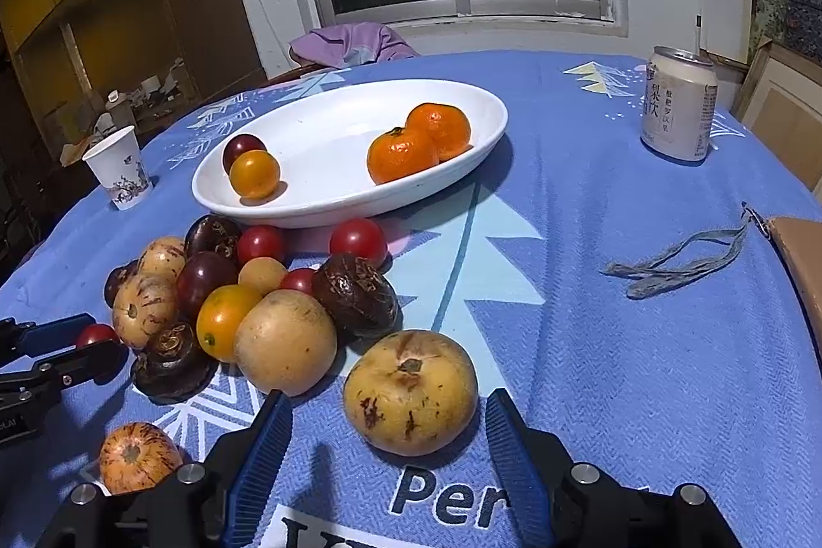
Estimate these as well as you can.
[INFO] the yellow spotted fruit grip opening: 44mm
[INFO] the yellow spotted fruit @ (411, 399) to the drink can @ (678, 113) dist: 296mm
